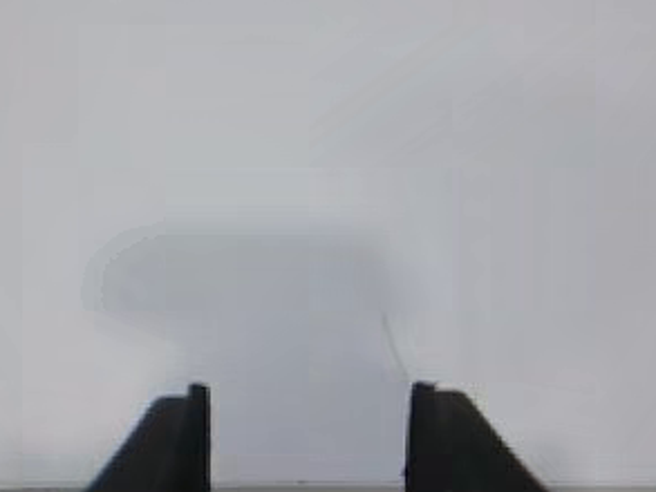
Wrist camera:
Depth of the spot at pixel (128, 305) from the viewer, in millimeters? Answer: 358
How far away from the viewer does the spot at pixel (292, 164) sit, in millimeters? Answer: 394
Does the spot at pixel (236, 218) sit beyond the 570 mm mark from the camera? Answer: no
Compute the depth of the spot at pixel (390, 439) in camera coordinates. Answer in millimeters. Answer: 333
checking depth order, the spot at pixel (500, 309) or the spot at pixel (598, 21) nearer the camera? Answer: spot at pixel (500, 309)
